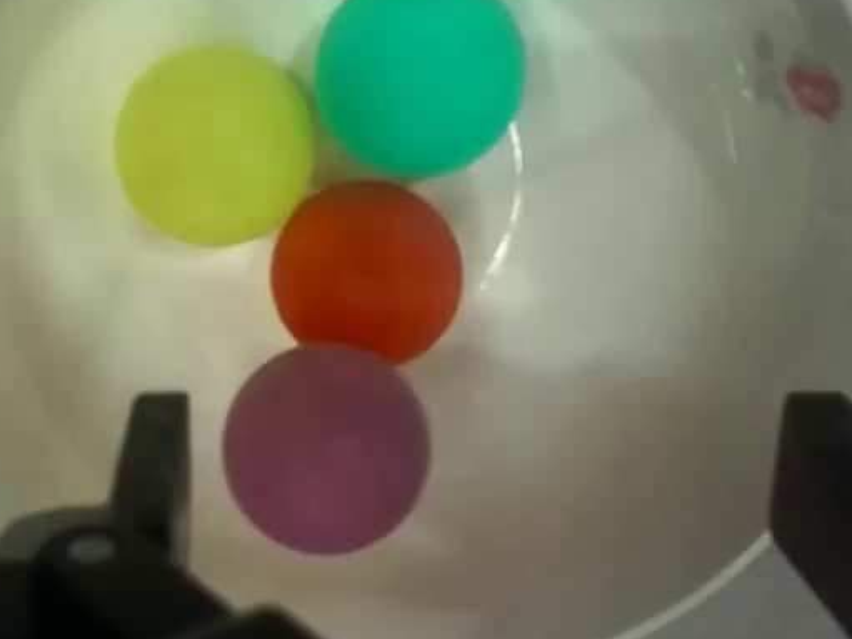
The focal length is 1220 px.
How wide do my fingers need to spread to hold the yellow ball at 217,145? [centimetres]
Just about 4.0cm.
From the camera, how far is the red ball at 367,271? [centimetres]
Looks like 24.2cm.
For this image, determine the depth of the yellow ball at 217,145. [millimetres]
Approximately 240mm.
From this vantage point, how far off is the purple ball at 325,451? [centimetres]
I'd estimate 22.2cm.
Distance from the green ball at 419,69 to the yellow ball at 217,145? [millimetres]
Around 42mm.
